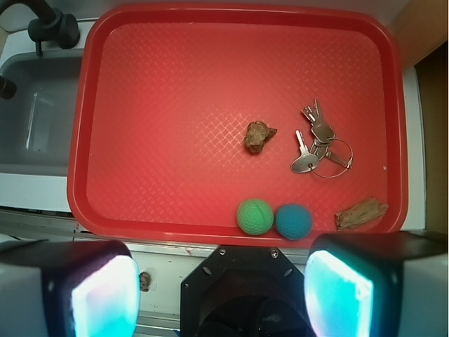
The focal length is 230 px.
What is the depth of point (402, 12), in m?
0.273
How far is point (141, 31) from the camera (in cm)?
31.4
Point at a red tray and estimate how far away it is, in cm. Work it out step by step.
Position in the image: (169, 78)
Edges: (75, 116), (405, 133)
Apparent span = √((405 − 75)² + (133 − 116)²) = 330 px
Real span ≈ 42.3 cm
Distance from the camera = focal length × real span / apparent span = 230 × 42.3 / 330 = 29.5 cm
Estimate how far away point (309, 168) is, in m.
0.282
